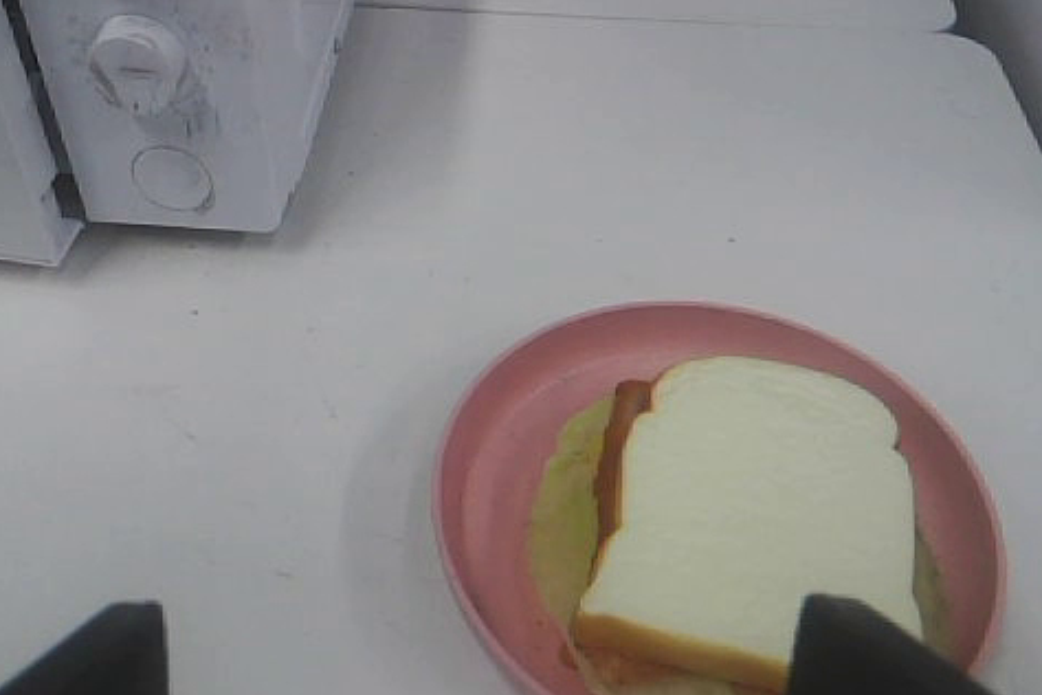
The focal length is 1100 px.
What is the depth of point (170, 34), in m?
0.448
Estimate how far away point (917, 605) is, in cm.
37.8
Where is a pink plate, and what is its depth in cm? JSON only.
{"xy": [502, 436], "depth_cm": 45.3}
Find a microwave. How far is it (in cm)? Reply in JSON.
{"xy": [3, 78], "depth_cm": 46.8}
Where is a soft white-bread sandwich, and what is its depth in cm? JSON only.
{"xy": [766, 491], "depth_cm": 39.0}
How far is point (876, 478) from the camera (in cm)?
39.6
